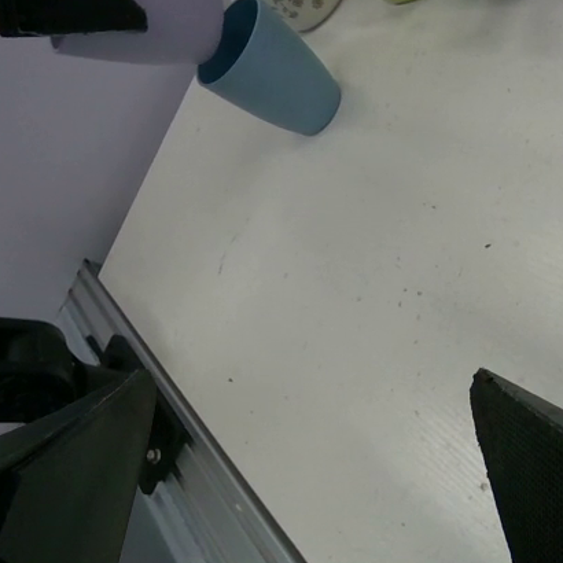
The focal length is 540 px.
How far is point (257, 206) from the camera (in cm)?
50.2
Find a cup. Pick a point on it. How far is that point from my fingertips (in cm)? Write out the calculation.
Where the fingertips would meet: pixel (309, 368), depth: about 14.9 cm
Cup: pixel (262, 69), depth: about 39.6 cm
Forward = object depth - fingertip depth = 39.6 - 14.9 = 24.7 cm
Right of the fingertips: about -3.6 cm
Down from the fingertips: about -19.0 cm
Distance = sqrt(forward^2 + right^2 + down^2) = sqrt(24.7^2 + (-3.6)^2 + (-19.0)^2) = 31.4 cm
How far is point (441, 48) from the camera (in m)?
0.39
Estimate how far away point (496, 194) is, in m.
0.33
